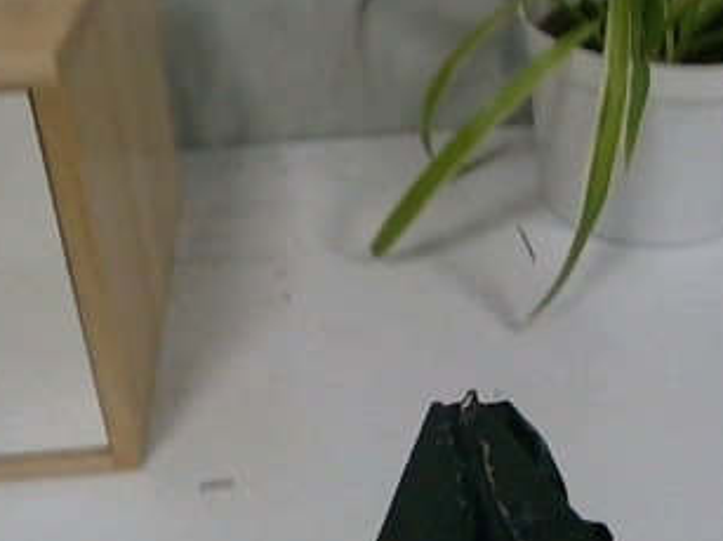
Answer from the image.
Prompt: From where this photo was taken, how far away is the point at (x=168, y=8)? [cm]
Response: 64.8 centimeters.

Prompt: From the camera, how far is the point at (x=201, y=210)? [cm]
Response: 65.9 centimeters.

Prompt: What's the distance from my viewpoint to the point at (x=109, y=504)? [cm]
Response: 43.9 centimeters.

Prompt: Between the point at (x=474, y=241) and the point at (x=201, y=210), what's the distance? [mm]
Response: 192 millimeters.

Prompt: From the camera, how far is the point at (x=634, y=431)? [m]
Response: 0.475 meters.

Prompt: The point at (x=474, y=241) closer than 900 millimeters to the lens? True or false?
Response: True.

